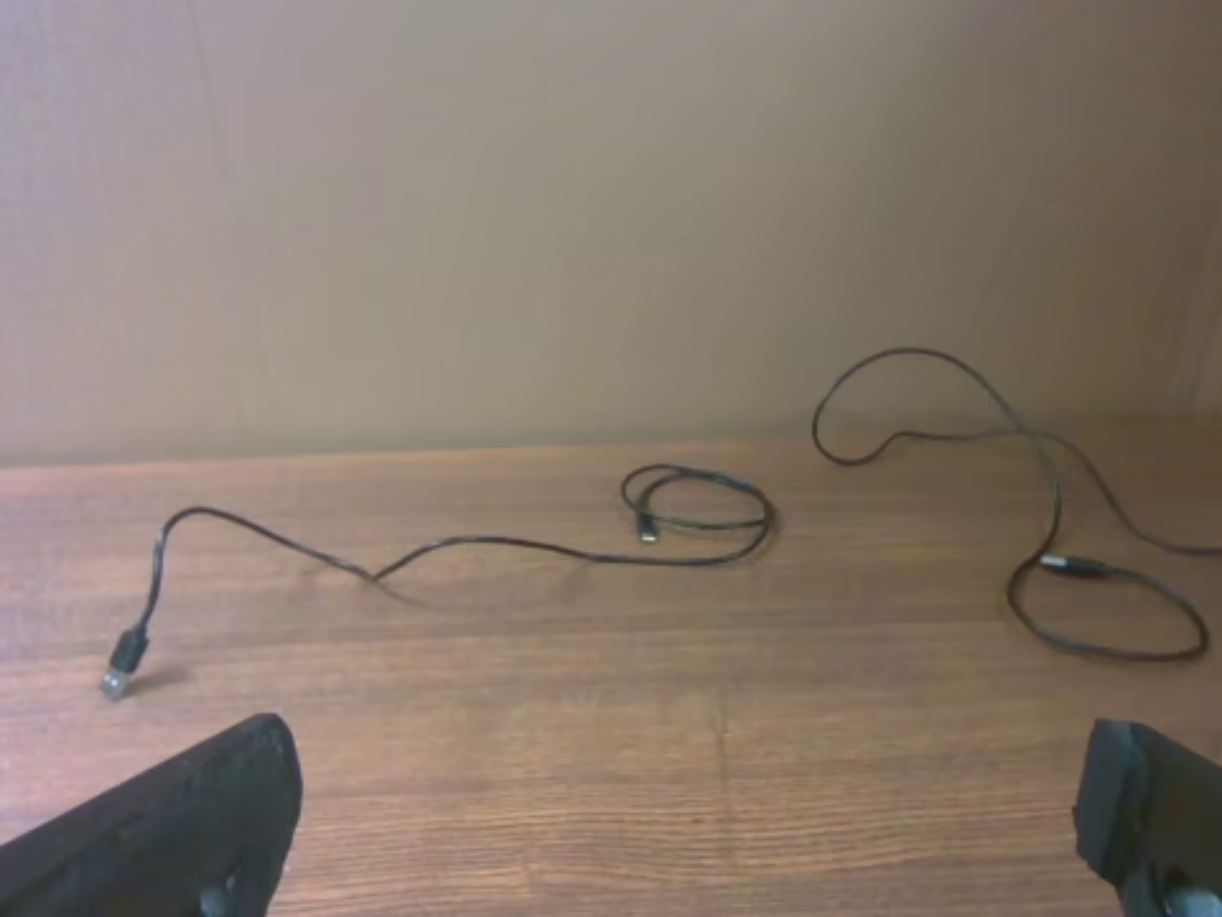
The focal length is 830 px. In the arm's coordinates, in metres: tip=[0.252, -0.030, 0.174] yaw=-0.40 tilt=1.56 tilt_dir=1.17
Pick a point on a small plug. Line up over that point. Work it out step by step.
Small plug: pixel (131, 645)
Where the gripper would land: below the image
Offset right in the image ≈ -0.266 m
Offset up in the image ≈ 0.235 m
Image right, in the arm's axes = (cos(yaw), sin(yaw)) = (cos(-0.40), sin(-0.40)) = (0.921, -0.389)
Image up, in the arm's axes = (-sin(yaw), cos(yaw)) = (0.389, 0.921)
Move = offset right · image right + offset up · image up = -0.266 · (0.921, -0.389) + 0.235 · (0.389, 0.921) = (-0.154, 0.320) m
Target = tip + move = (0.252, -0.030) + (-0.154, 0.320) = (0.098, 0.290) m
Distance to move = √((-0.154)² + 0.320²) = 0.355 m
Lined up before the move (within 0.02 m)? 0.355 ≥ 0.02, so no
